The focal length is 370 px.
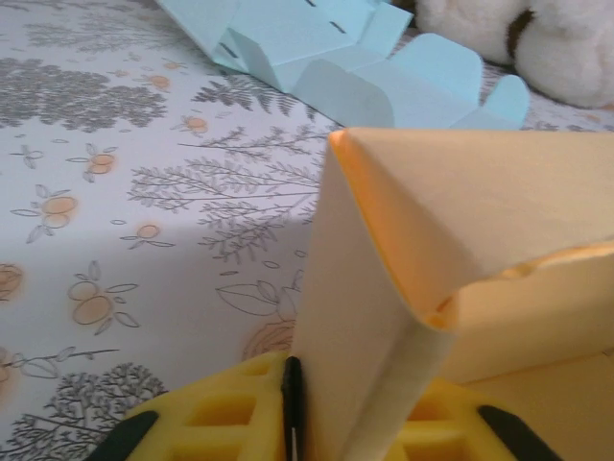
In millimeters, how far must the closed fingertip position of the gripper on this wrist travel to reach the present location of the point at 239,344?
54

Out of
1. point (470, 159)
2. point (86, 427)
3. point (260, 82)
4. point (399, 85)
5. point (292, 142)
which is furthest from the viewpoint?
point (399, 85)

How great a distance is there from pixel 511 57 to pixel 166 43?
34.3cm

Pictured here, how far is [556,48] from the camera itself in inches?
13.14

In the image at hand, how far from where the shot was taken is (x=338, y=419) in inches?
2.51

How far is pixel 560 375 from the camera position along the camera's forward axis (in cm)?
15.6

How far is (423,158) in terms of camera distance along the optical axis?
0.199 ft

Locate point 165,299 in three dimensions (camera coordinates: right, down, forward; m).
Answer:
(-0.057, 0.027, 0.146)

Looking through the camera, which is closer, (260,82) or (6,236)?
(6,236)

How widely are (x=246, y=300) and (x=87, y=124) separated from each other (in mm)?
149

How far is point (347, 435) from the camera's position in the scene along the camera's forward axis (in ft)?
0.196

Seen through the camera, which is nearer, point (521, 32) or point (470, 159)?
point (470, 159)

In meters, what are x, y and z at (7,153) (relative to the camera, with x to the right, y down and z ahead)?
(-0.152, -0.039, 0.186)

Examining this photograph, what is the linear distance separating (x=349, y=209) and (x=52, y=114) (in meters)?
0.225

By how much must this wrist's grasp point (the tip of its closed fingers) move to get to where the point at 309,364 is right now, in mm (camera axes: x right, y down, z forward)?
(-2, -5, -12)

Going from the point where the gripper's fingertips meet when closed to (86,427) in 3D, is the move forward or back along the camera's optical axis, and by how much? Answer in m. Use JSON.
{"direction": "forward", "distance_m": 0.018}

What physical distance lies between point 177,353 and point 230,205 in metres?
0.081

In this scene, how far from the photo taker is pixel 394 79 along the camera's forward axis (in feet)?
1.107

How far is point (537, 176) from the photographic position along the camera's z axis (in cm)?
5.9

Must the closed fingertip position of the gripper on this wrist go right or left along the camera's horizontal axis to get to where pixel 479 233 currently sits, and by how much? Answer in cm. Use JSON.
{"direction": "right", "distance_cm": 1.9}

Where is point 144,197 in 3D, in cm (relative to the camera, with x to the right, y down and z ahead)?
(-8.1, -1.6, 18.2)

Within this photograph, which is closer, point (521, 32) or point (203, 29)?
point (203, 29)

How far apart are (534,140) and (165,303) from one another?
132 mm

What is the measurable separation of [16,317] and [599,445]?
214 mm

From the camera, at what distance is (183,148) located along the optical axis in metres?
0.213

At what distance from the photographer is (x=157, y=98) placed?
245 mm

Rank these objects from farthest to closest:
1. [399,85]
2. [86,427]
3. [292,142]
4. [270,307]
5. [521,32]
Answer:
[521,32], [399,85], [292,142], [270,307], [86,427]
